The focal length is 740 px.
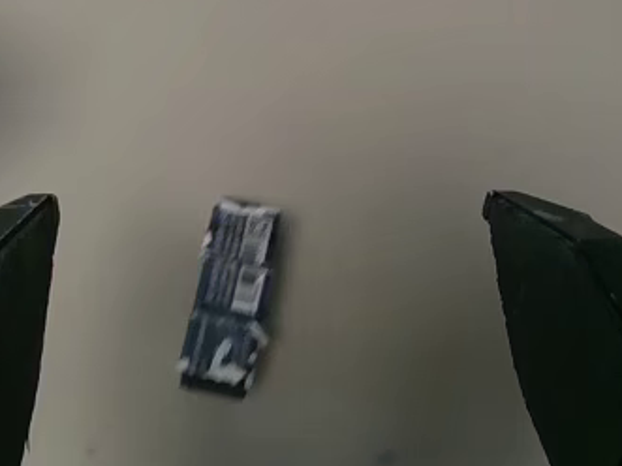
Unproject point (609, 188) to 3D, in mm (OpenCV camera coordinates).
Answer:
(73, -11, 191)

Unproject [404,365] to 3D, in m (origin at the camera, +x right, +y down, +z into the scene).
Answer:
(0.021, 0.030, 0.176)

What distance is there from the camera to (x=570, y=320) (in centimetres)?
10.0

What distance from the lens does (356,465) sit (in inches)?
6.69

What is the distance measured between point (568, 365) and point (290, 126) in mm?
103

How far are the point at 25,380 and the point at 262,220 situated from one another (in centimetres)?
7.8

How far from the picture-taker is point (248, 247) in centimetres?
16.6

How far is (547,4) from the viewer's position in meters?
0.201

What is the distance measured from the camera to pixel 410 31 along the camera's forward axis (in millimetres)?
195

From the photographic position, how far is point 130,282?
171mm

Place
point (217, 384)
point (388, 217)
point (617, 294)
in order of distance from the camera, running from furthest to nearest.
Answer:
point (388, 217) > point (217, 384) > point (617, 294)

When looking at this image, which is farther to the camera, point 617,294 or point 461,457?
point 461,457

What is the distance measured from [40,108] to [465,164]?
0.107 m

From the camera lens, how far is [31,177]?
0.174 meters

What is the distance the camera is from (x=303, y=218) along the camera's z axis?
0.593 ft

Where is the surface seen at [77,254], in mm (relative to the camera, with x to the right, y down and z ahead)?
(-55, 5, 171)

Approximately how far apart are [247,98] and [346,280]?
5.2 centimetres

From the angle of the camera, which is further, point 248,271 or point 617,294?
point 248,271

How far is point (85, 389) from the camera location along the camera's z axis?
16.5cm

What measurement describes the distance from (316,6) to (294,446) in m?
0.110

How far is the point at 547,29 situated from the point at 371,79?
0.163ft

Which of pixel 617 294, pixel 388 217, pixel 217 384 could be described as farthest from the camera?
pixel 388 217

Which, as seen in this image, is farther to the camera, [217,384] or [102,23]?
[102,23]
